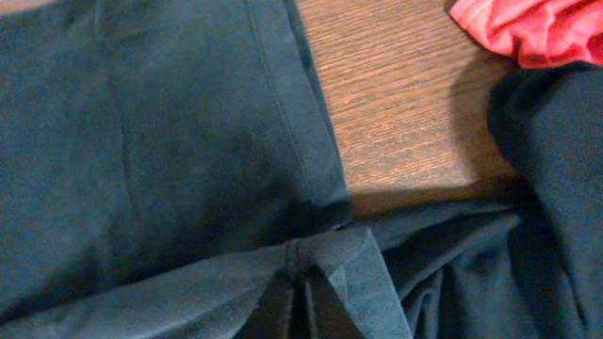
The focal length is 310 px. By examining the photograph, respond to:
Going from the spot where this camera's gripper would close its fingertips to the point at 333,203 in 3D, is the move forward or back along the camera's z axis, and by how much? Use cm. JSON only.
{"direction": "forward", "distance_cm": 8.8}

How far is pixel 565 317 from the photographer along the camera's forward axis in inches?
5.64

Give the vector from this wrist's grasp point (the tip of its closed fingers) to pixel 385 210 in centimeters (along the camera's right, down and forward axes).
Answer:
(5.2, -1.0, 8.6)

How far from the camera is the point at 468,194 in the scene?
178 mm

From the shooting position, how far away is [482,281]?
0.488ft

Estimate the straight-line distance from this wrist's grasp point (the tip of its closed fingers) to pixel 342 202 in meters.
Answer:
0.092

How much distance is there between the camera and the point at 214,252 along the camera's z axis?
187mm

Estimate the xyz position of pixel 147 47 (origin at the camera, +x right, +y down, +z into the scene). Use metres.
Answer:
(-0.099, -0.079, 0.198)

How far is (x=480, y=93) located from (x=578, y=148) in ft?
0.186

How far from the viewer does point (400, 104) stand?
18.5 cm

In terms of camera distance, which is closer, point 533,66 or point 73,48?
point 533,66

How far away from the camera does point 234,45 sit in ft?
0.639

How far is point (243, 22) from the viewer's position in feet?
0.639

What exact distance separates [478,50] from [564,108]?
6.0cm

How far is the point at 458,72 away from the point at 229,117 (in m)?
0.143

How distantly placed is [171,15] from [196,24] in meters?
0.018

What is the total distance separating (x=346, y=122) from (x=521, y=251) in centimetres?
11.5

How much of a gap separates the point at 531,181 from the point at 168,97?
0.210 metres

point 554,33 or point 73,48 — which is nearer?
point 554,33

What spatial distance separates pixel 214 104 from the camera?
0.638 feet

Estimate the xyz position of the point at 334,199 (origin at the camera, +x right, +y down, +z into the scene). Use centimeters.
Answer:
(2.1, 1.8, 18.3)

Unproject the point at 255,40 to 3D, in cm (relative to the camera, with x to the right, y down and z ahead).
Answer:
(-2.7, -8.1, 19.3)

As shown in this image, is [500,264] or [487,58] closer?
[500,264]

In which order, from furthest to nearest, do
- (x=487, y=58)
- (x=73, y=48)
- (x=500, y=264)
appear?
(x=73, y=48) > (x=487, y=58) > (x=500, y=264)

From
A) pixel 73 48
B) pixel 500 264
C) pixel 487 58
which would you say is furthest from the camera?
pixel 73 48

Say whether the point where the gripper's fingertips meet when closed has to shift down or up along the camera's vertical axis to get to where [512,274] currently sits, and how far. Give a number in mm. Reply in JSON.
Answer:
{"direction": "down", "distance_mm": 18}

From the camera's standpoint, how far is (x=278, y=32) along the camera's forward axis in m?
0.193
